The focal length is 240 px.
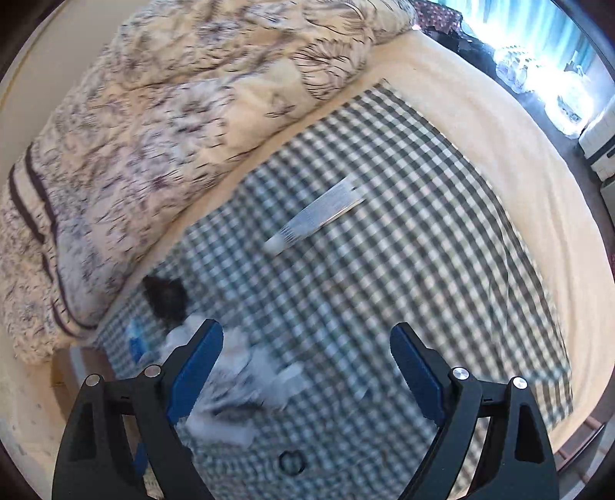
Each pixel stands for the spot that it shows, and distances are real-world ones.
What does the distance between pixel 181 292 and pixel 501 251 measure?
0.41 m

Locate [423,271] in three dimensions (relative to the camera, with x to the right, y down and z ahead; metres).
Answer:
(0.118, 0.014, 0.220)

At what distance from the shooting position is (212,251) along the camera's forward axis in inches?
11.38

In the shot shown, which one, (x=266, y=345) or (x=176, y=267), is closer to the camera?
(x=266, y=345)

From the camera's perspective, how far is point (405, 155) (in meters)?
0.23

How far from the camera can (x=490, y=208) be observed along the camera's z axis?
0.656 feet

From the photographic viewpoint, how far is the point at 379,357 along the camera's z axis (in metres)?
0.22

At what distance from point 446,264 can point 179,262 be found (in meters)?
0.35

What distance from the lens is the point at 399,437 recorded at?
19.7cm

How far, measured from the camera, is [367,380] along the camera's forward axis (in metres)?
0.22

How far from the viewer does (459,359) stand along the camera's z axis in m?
0.20

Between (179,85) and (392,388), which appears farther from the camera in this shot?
(179,85)

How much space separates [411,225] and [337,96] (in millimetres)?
191

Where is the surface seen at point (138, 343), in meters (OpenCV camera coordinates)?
(-0.284, 0.143, 0.305)

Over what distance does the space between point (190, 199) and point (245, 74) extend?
0.18 m

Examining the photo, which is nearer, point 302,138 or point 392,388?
point 392,388

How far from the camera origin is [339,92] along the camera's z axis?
9.96 inches

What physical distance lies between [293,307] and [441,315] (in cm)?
15.8

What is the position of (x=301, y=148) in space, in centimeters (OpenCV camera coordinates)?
(-0.7, -13.2, 26.5)

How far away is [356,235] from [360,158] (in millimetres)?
89

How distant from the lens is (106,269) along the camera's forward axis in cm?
30.2
